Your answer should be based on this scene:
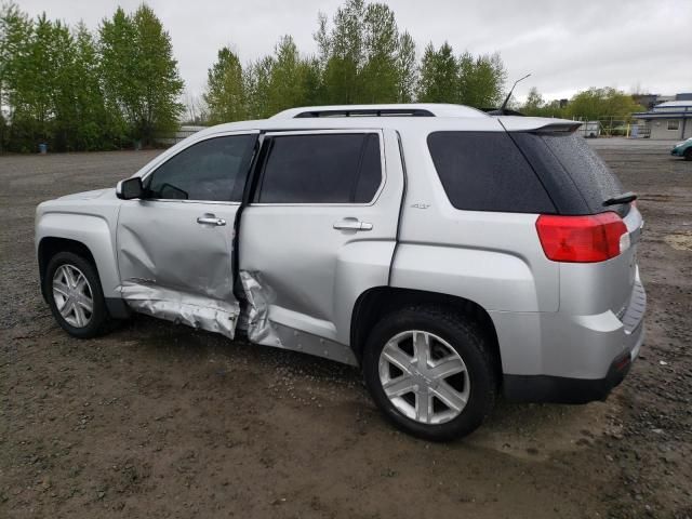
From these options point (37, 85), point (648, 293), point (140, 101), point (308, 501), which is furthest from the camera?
point (140, 101)

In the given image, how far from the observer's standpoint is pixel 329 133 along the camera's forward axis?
3.18m

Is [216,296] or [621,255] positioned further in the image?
[216,296]

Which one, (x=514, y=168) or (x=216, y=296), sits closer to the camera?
(x=514, y=168)

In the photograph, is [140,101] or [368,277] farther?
[140,101]

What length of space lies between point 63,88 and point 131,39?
8.37m

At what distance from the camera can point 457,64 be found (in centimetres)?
5034

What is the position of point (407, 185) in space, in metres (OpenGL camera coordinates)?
(0.34, 0.41, -2.79)

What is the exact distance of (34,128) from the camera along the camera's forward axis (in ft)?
123

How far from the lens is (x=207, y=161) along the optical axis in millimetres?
3713

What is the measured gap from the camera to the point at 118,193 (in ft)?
12.2

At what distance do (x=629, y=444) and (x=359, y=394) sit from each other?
1.59 m

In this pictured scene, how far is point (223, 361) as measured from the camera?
12.6 feet

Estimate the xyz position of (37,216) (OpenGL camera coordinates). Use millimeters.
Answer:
(-2687, 372, -4422)

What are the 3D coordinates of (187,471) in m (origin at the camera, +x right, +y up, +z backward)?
(-0.82, -1.10, -2.63)

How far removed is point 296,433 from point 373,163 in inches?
64.2

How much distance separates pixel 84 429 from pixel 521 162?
2877mm

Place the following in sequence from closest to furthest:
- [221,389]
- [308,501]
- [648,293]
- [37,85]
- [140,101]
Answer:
1. [308,501]
2. [221,389]
3. [648,293]
4. [37,85]
5. [140,101]

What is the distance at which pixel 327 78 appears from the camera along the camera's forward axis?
41.6m

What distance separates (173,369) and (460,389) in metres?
2.13

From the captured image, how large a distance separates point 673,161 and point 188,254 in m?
24.9

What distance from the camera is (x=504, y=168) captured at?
2.57 metres

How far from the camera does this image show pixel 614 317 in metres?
2.48
